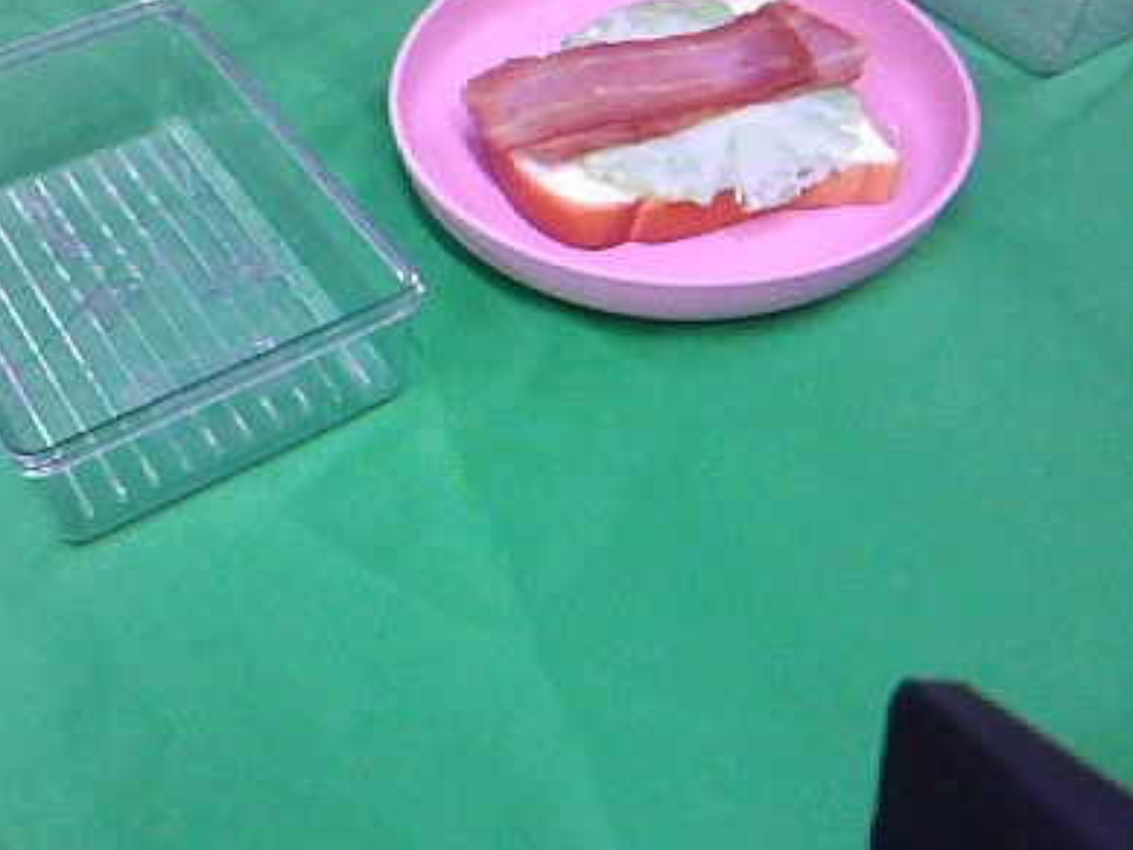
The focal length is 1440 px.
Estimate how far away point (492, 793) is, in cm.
38.3
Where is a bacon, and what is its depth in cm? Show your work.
Location: (567, 103)
Edges: (477, 122), (857, 38)
Span in pixels = √((857 - 477)² + (122 - 38)²) = 389 px
Actual span ≈ 14.8 cm
Depth = focal length · actual span / span in pixels = 1440 · 14.8 / 389 = 54.8 cm
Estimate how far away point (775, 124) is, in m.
0.518
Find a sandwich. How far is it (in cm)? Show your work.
Location: (690, 112)
Edges: (486, 154), (853, 83)
Span in pixels = √((853 - 486)² + (154 - 83)²) = 374 px
Actual span ≈ 13.8 cm
Depth = focal length · actual span / span in pixels = 1440 · 13.8 / 374 = 53.1 cm
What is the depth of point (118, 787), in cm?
38.8
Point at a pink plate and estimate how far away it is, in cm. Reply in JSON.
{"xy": [521, 1], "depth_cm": 58.4}
